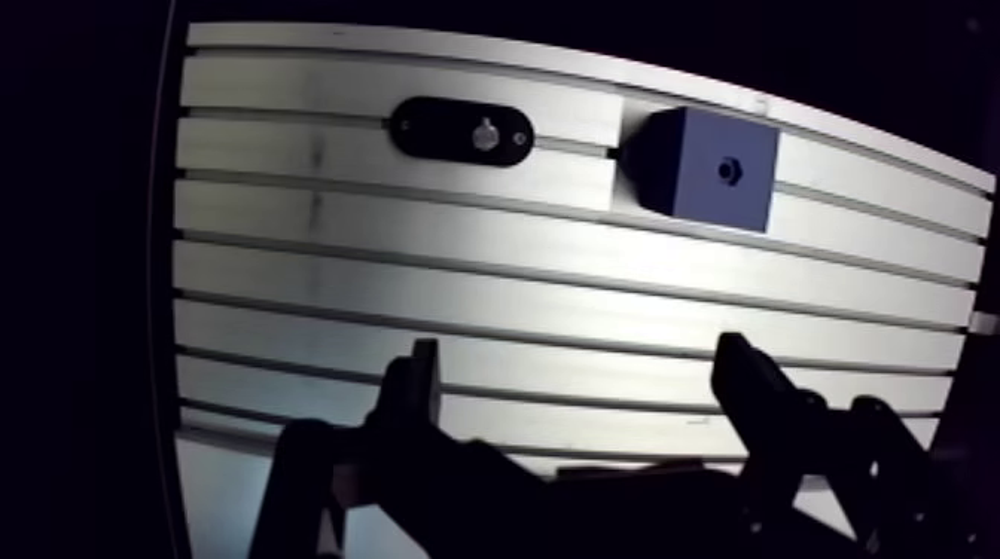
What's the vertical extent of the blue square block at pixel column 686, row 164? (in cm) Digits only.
7.2
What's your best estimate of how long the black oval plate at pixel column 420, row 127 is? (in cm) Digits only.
10.5
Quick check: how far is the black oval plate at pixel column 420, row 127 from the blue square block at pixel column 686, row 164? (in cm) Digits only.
18.6
